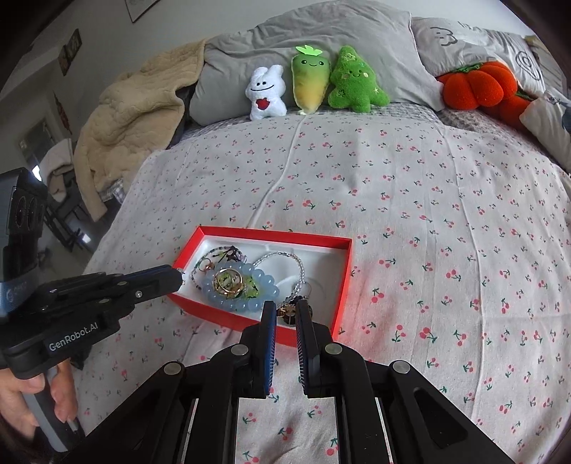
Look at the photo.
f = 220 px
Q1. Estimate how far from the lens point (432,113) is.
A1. 456 millimeters.

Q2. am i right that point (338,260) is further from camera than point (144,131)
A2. No.

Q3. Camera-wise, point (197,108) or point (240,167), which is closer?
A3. Point (240,167).

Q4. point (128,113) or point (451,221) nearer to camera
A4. Point (451,221).

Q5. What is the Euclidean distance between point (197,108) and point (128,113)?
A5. 321 millimeters.

